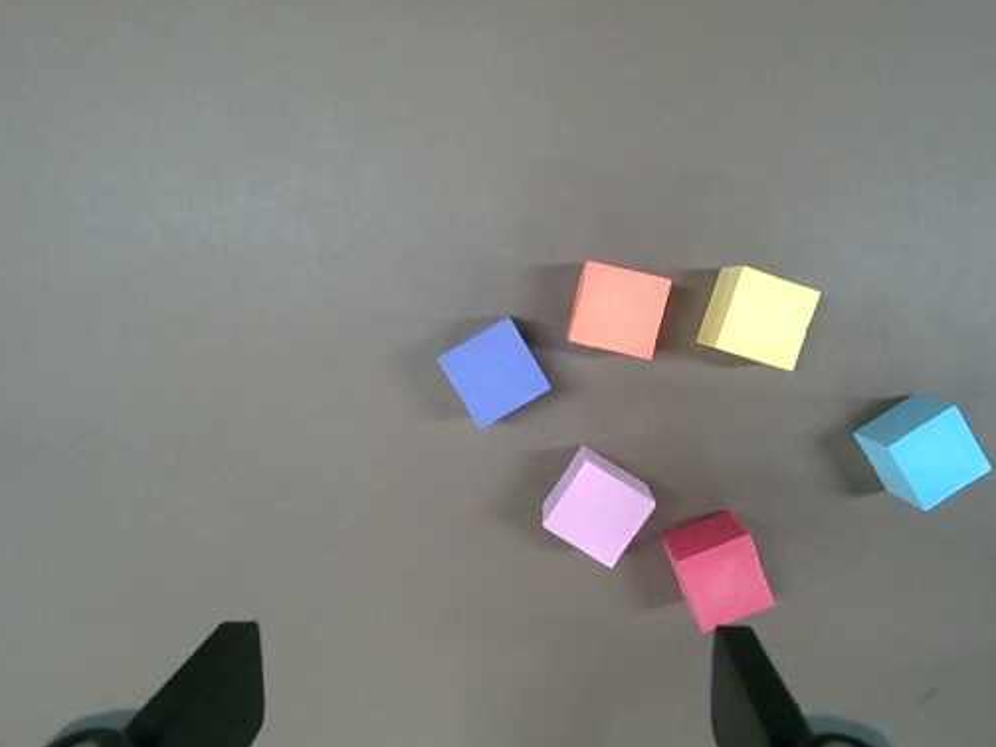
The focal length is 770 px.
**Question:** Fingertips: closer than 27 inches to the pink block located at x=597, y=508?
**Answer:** Yes.

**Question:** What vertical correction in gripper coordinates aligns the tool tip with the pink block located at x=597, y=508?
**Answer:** Down by 2.7 inches.

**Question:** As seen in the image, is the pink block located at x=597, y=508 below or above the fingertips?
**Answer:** Above.

